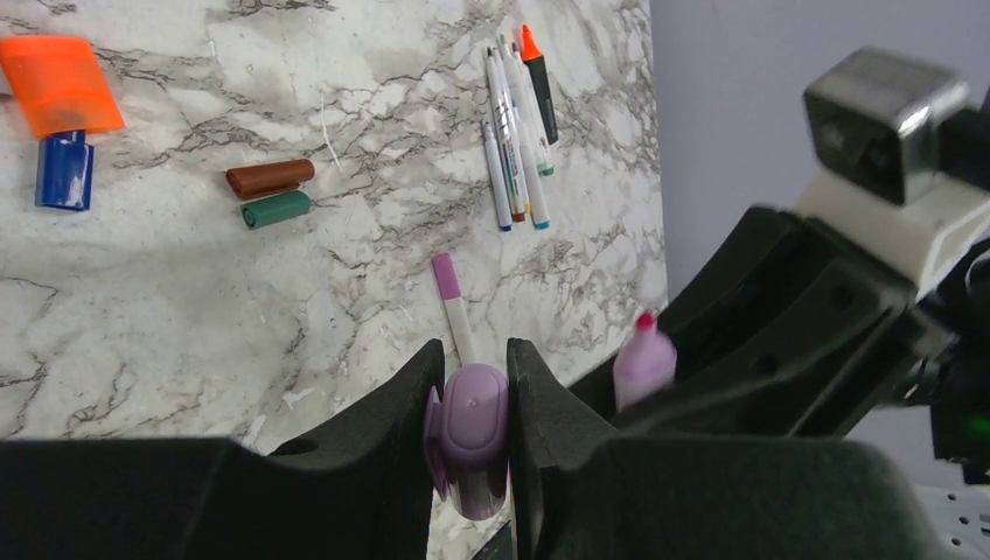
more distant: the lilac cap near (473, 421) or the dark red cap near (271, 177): the dark red cap
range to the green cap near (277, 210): 238 mm
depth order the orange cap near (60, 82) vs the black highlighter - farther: the black highlighter
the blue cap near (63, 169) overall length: 26 mm
